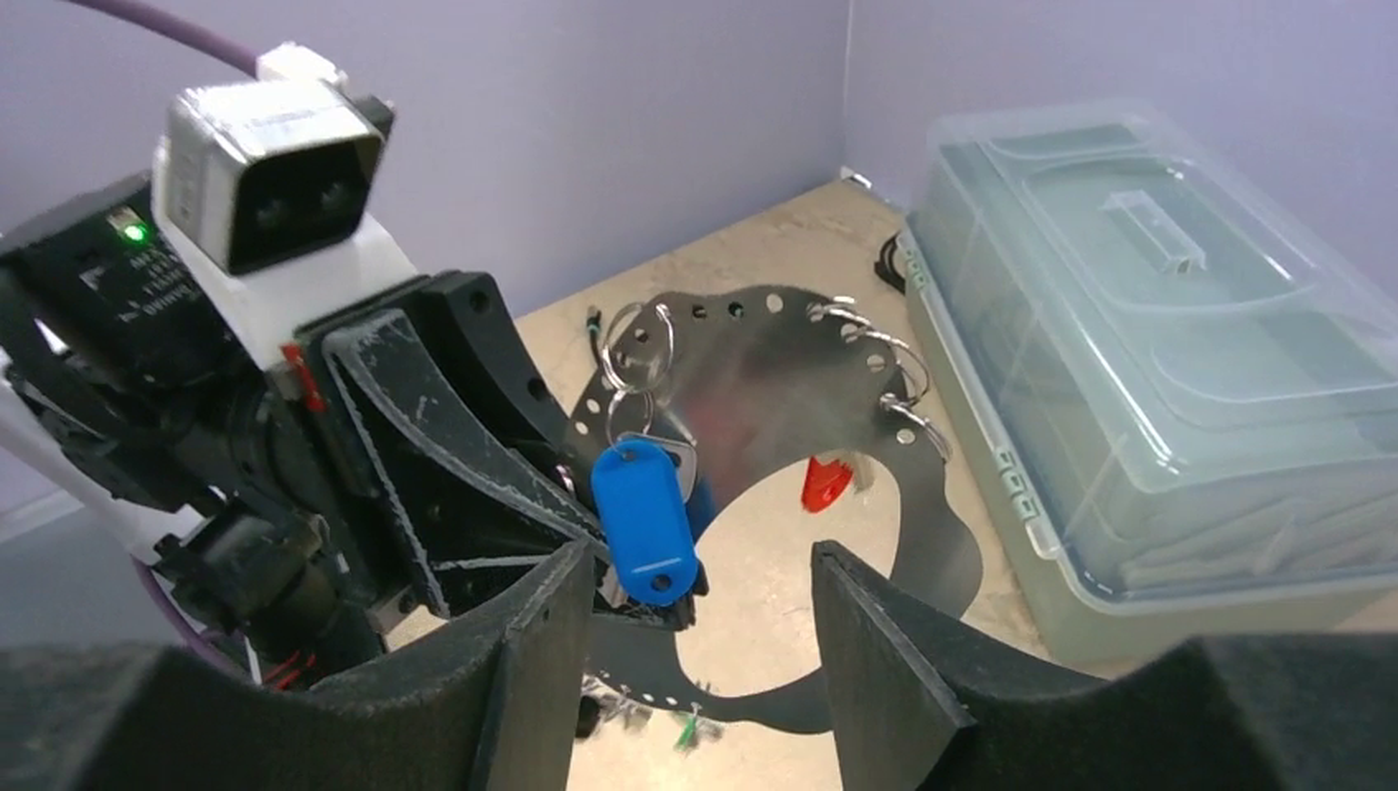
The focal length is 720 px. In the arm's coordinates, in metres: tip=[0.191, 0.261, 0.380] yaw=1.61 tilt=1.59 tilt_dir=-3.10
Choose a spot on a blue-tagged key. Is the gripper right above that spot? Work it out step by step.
Blue-tagged key: pixel (638, 495)
Spot straight below the gripper: (745, 771)
Offset right in the image ≈ -0.019 m
Offset up in the image ≈ 0.026 m
Image right, in the arm's axes = (cos(yaw), sin(yaw)) = (cos(1.61), sin(1.61)) = (-0.039, 0.999)
Image up, in the arm's axes = (-sin(yaw), cos(yaw)) = (-0.999, -0.039)
Move = offset right × image right + offset up × image up = -0.019 × (-0.039, 0.999) + 0.026 × (-0.999, -0.039) = (-0.025, -0.020) m
Target = tip + move = (0.191, 0.261) + (-0.025, -0.020) = (0.166, 0.241) m
Length of the move = √((-0.025)² + (-0.020)²) = 0.032 m
Lined up (within 0.02 m)? 0.032 ≥ 0.02, so no
